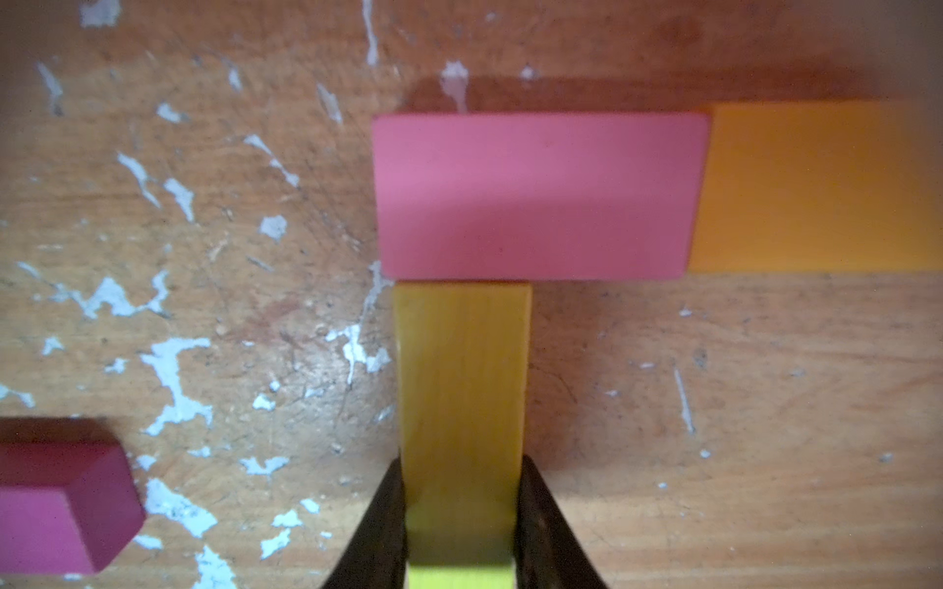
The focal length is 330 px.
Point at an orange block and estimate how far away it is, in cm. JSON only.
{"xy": [817, 188], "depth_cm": 6.1}
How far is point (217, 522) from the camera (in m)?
0.106
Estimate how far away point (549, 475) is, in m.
0.101
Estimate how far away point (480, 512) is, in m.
0.082
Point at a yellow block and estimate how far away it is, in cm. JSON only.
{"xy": [462, 383], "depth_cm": 7.4}
